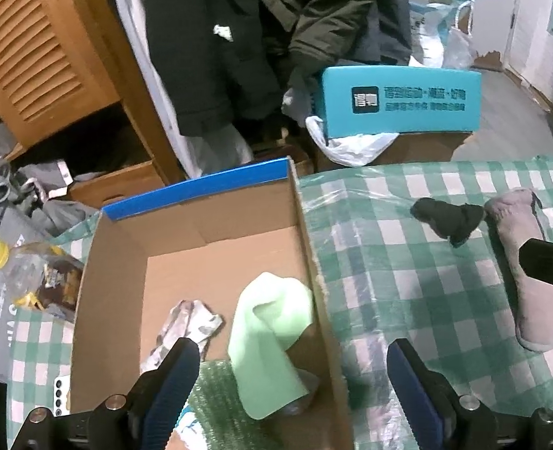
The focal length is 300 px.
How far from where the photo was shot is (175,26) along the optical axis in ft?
1.395

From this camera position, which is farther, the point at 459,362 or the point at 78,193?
the point at 78,193

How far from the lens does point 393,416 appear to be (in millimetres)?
217

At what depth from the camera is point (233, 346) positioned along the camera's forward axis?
10.63 inches

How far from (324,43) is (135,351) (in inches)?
20.87

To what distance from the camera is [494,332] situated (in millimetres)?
254

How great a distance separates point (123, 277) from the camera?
1.048 feet

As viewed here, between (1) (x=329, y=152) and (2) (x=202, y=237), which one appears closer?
(2) (x=202, y=237)

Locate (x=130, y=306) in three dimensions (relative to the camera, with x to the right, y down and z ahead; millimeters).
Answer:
(-178, 94, 321)

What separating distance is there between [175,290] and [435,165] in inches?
15.61

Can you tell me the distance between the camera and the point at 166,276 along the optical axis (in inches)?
14.39

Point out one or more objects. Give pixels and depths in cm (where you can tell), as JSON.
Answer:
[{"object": "teal carton", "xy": [399, 98], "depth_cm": 48.8}, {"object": "white phone", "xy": [60, 391], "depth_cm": 28.5}, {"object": "grey patterned rag", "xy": [184, 327], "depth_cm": 27.9}, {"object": "grey-pink sock", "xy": [544, 313], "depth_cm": 22.4}, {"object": "black sock", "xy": [449, 218], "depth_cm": 31.4}, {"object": "light green cloth", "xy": [270, 327]}]

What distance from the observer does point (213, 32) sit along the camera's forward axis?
458mm

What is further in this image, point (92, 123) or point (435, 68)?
point (92, 123)

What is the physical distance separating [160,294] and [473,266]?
1.300 ft

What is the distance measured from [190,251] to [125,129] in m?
0.950

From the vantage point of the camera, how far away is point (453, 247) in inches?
12.79

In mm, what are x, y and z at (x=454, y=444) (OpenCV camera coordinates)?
(46, 55, 50)
